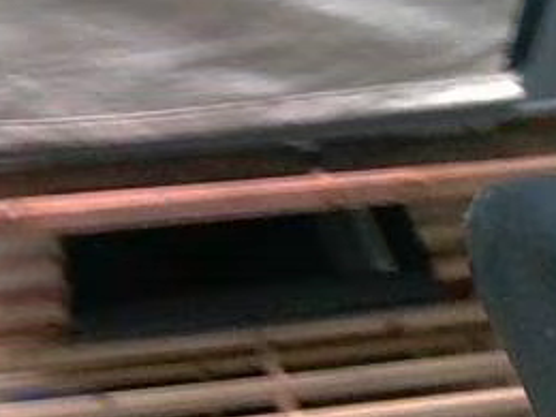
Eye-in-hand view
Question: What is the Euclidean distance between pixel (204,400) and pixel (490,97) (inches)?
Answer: About 10.6 in.

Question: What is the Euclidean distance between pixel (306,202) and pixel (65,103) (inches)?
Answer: About 4.7 in.

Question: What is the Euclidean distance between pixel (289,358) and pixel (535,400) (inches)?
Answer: About 20.0 in.

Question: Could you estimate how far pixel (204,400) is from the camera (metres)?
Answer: About 0.559 m.

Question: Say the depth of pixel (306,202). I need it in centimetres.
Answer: About 40.6 cm.

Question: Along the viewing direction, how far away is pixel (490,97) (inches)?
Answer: About 15.9 in.

